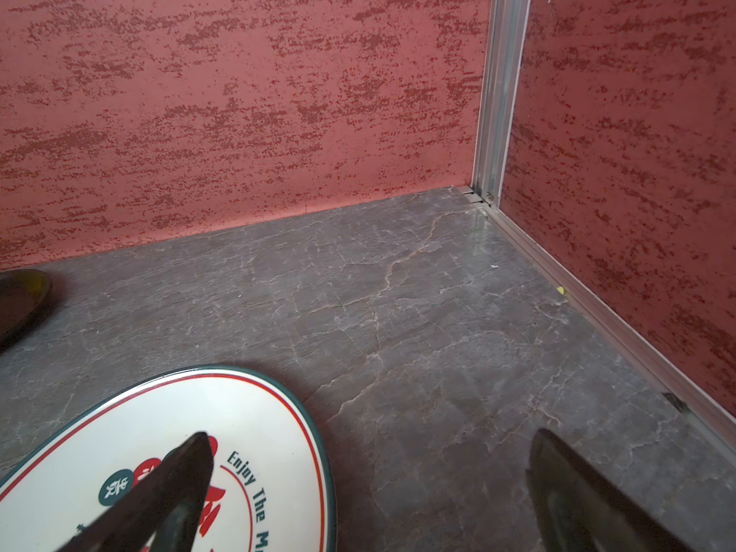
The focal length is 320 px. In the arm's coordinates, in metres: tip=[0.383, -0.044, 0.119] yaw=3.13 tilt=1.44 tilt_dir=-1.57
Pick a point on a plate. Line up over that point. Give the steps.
Plate: at (270, 506)
Going straight down, the gripper lands: below the picture
Error right in the picture: about -0.063 m
Error up in the picture: about 0.028 m
Picture right, in the arm's axes = (cos(yaw), sin(yaw)) = (cos(3.13), sin(3.13)) = (-1.000, 0.012)
Picture up, in the arm's axes = (-sin(yaw), cos(yaw)) = (-0.012, -1.000)
Move = error right * picture right + error up * picture up = -0.063 * (-1.000, 0.012) + 0.028 * (-0.012, -1.000) = (0.063, -0.029) m
Target = tip + move = (0.383, -0.044) + (0.063, -0.029) = (0.446, -0.073) m
Length of the move = sqrt(0.063^2 + (-0.029)^2) = 0.069 m
Lined up before the move (within 0.02 m)? 0.069 >= 0.02, so no
